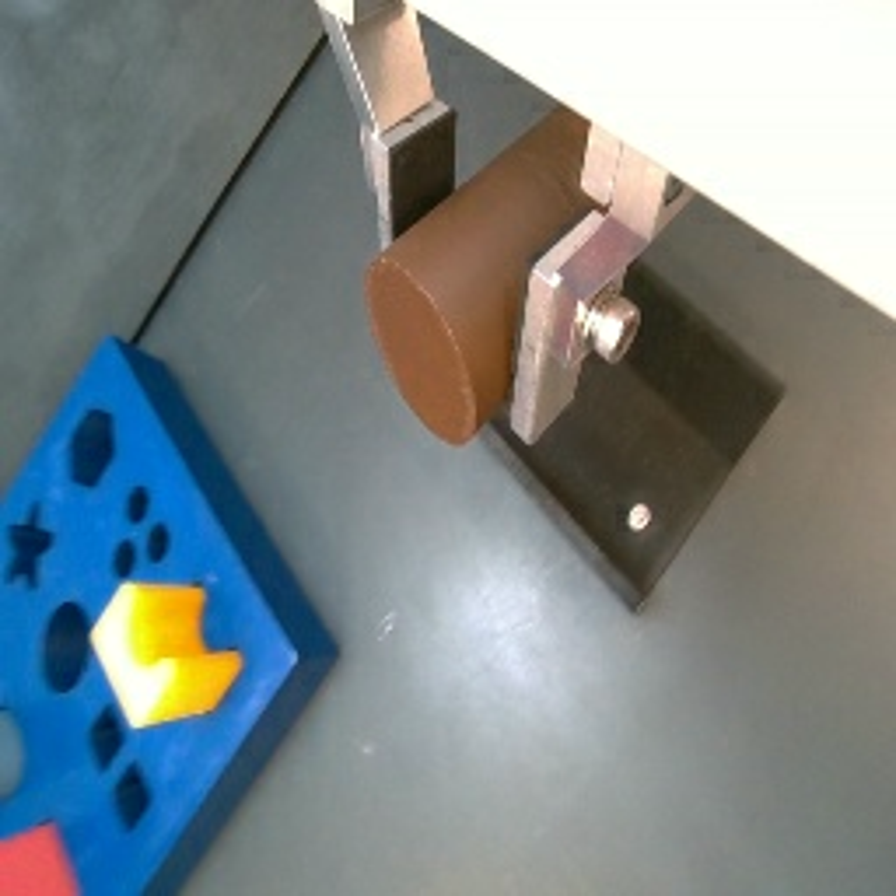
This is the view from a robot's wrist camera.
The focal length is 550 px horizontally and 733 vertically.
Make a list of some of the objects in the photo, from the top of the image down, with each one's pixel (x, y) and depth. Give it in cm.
- blue shape sorter board: [124, 481], 35.0 cm
- yellow plastic block: [148, 638], 27.9 cm

